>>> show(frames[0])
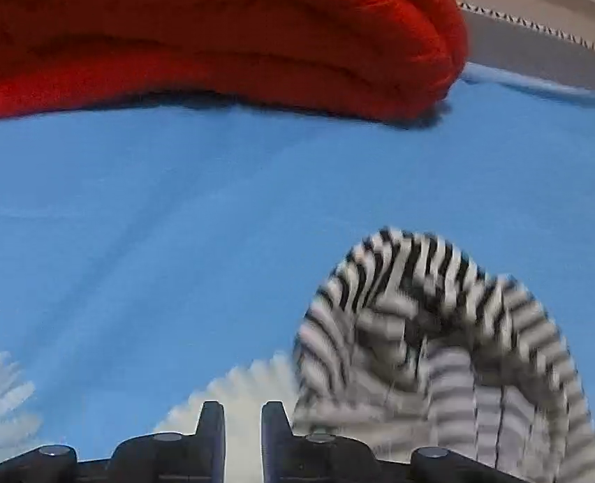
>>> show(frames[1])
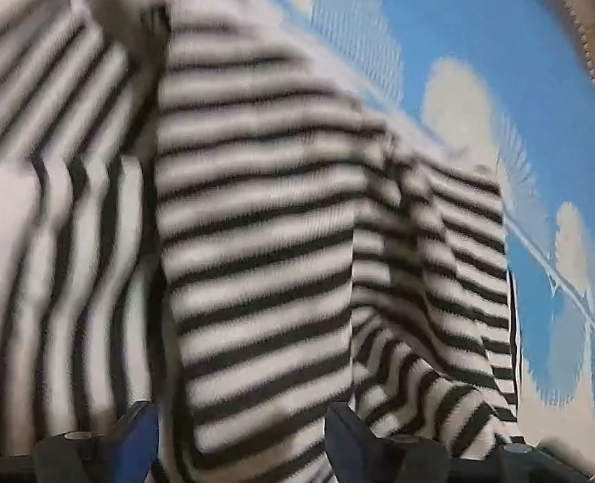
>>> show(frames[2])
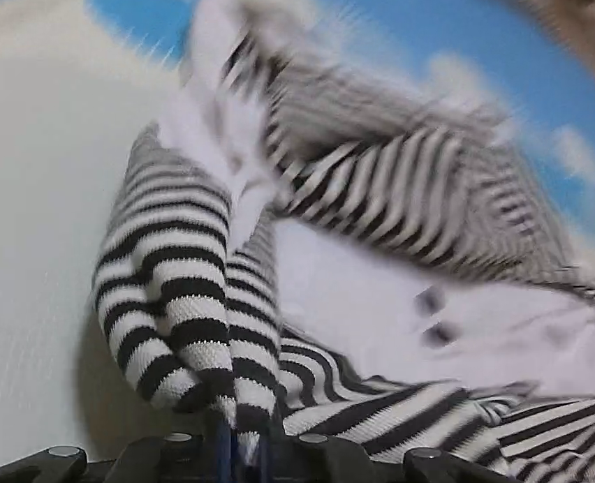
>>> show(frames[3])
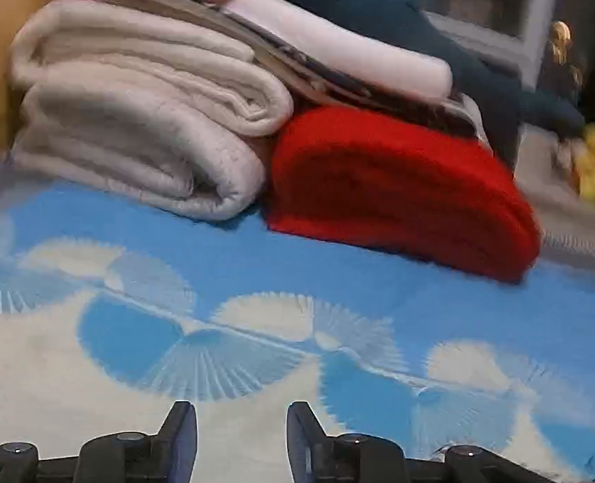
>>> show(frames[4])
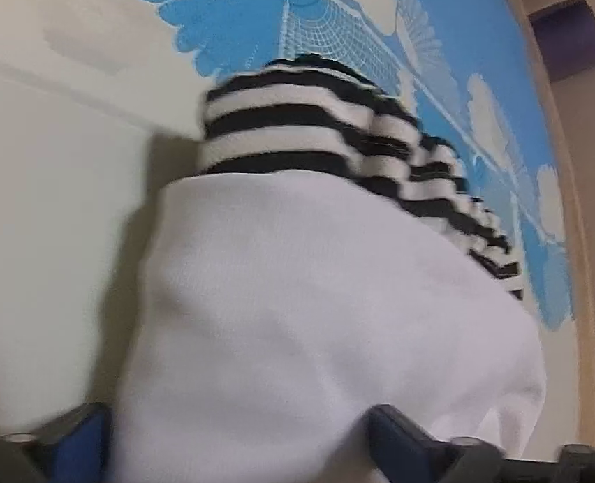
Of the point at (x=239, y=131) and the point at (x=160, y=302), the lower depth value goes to the point at (x=160, y=302).
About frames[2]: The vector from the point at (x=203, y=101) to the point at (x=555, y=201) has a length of 50.1 cm.
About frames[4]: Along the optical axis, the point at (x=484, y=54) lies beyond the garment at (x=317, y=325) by 55.2 cm.
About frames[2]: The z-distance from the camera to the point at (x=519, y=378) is 36.8 cm.
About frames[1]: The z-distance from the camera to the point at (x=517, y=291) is 52.6 cm.
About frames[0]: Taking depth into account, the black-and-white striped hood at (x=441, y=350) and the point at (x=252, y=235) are 17.1 cm apart.
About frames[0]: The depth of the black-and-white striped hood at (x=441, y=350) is 32.3 cm.
